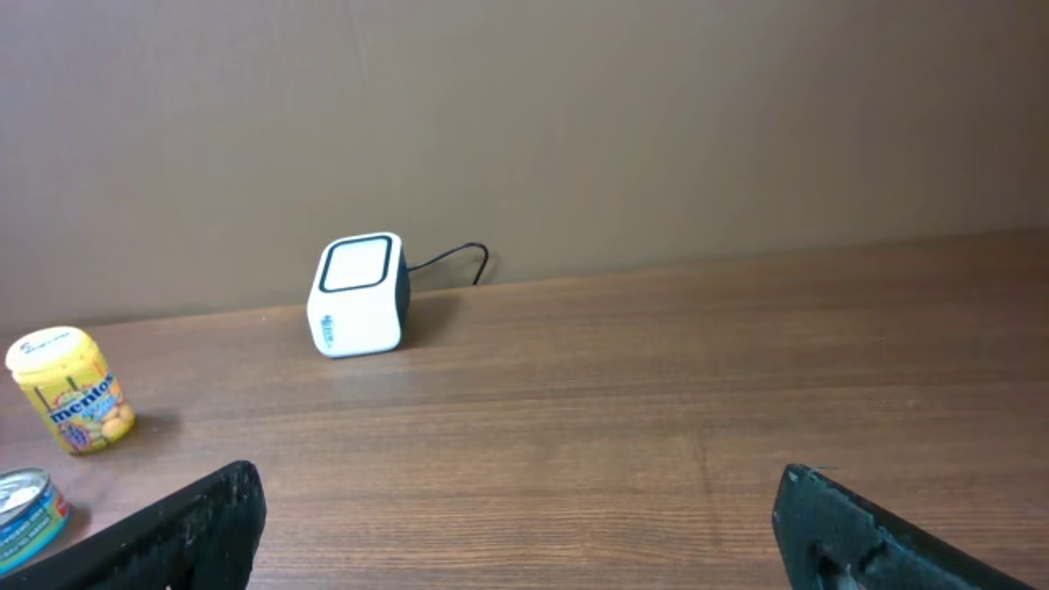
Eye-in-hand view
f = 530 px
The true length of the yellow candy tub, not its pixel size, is 11 centimetres.
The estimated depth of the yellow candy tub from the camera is 43 centimetres.
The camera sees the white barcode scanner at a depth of 52 centimetres.
